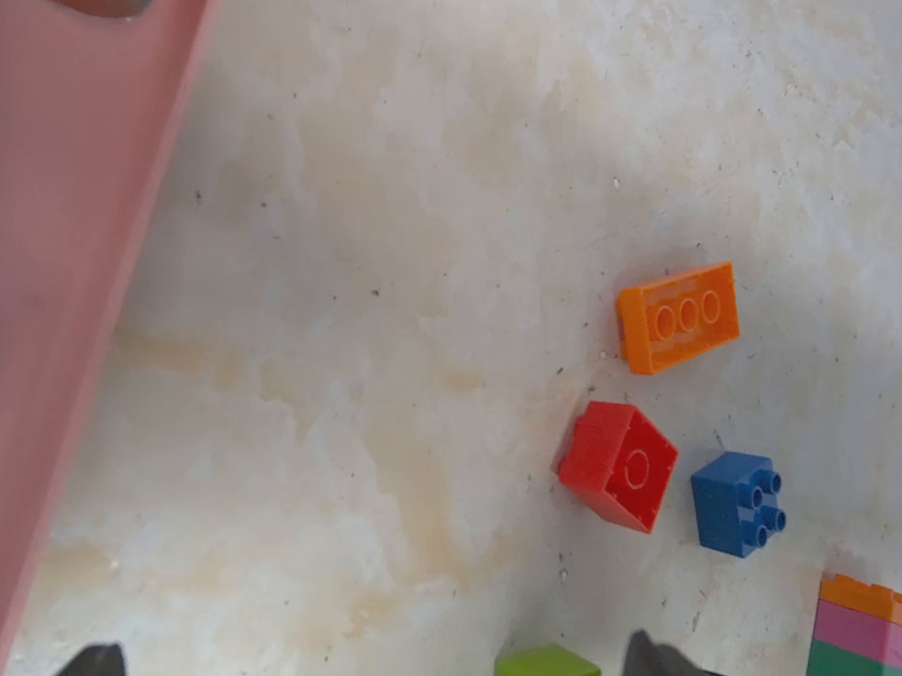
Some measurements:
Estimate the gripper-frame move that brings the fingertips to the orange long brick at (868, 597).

10.0 inches right, 6.6 inches down, 6.0 inches forward

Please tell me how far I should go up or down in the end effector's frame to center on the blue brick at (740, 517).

3.7 inches down

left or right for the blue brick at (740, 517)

Right

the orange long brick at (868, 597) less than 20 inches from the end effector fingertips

Yes

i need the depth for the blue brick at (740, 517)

9.9 inches

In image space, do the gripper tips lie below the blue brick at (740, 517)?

Yes

